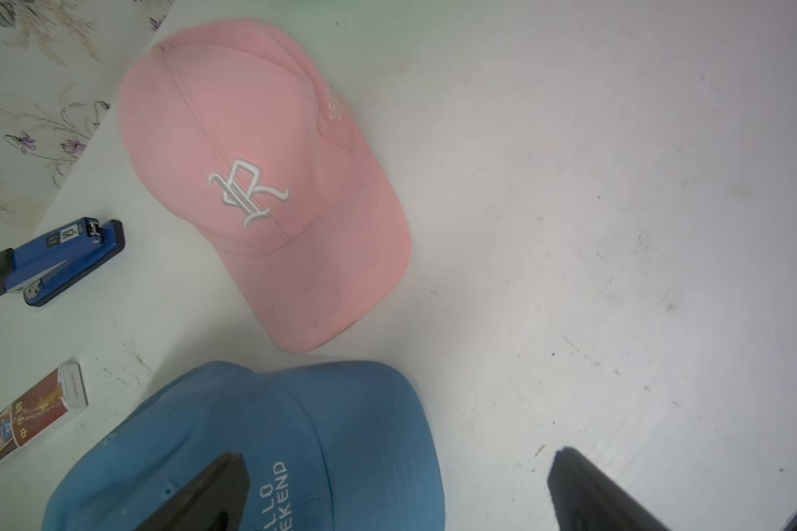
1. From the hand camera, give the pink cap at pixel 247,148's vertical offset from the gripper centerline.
Up: 6.6 centimeters
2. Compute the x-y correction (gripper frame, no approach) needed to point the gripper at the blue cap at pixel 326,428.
Left: 5.0 centimeters, then down: 9.5 centimeters
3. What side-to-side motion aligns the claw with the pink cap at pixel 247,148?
Left: 10.0 centimeters
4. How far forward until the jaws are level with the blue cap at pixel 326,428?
9.3 centimeters
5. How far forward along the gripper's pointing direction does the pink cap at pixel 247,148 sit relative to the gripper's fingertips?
16.4 centimeters
